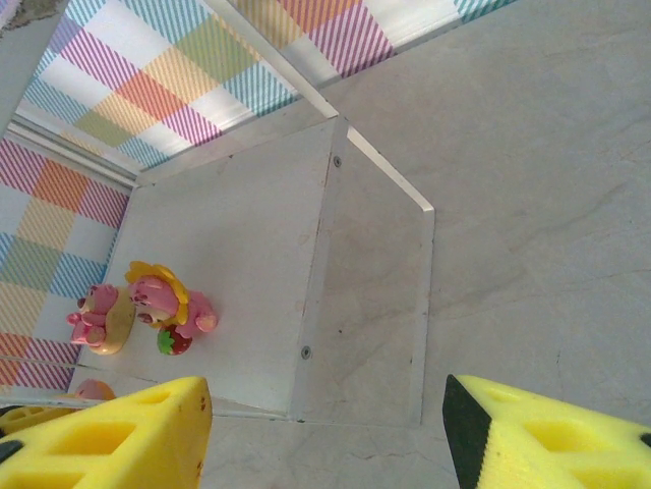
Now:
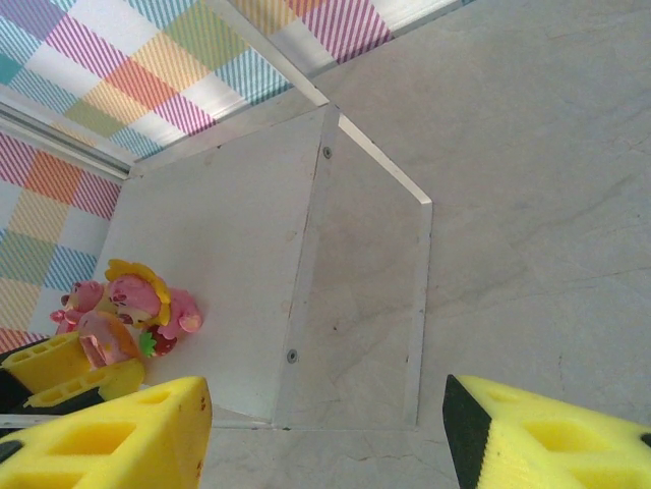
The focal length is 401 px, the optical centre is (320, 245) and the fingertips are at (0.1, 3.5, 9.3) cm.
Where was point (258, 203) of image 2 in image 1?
[271, 209]
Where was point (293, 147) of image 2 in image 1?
[304, 156]
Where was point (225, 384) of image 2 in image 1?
[239, 380]
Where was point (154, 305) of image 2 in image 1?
[173, 305]
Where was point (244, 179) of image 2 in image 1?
[257, 186]
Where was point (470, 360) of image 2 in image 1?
[472, 360]
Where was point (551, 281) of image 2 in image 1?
[549, 284]
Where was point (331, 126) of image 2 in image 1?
[340, 137]
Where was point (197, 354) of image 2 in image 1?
[212, 352]
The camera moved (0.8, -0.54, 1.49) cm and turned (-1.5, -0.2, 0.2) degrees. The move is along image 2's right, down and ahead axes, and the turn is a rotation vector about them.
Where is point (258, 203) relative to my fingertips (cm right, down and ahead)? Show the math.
Same point in image 1: (271, 209)
Lens distortion: small
With the camera's turn undone = (271, 209) rotated by (1.5, 0.2, -0.2) degrees = (272, 199)
Disparity in x = 272 - 258 = 14 px
Pixels from centre = 272 - 320 = -48 px
Depth = (focal length * move right - pixels from centre * move ahead) / disparity = (401 * 0.8 - (-48) * 1.49) / 14 = (320.8 - (-71.52)) / 14 = 392.32 / 14 = 28.0 cm
Right of the camera = (x - centre x) * depth / focal length = (258 - 320) * 28.0 / 401 = -4.3 cm
Down from the camera = (y - centre y) * depth / focal length = (203 - 245) * 28.0 / 401 = -2.9 cm
From the fingertips = (right, down, depth) - fingertips = (-4.3, -2.9, 28.0) - (0.1, 3.5, 9.3) = (-4.4, -6.4, 18.7) cm
Would the fingertips close on that exact spot? no
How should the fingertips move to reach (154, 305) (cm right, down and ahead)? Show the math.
Same point in image 1: (173, 305)
Lens distortion: small
With the camera's turn undone = (173, 305) rotated by (1.5, 0.2, -0.2) degrees = (175, 295)
Disparity in x = 175 - 154 = 21 px
Pixels from centre = 175 - 320 = -145 px
Depth = (focal length * move right - pixels from centre * move ahead) / disparity = (401 * 0.8 - (-145) * 1.49) / 21 = (320.8 - (-216.05)) / 21 = 536.85 / 21 = 25.6 cm
Right of the camera = (x - centre x) * depth / focal length = (154 - 320) * 25.6 / 401 = -10.6 cm
Down from the camera = (y - centre y) * depth / focal length = (305 - 245) * 25.6 / 401 = 3.8 cm
From the fingertips = (right, down, depth) - fingertips = (-10.6, 3.8, 25.6) - (0.1, 3.5, 9.3) = (-10.7, 0.3, 16.3) cm
Would the fingertips close on that exact spot? no
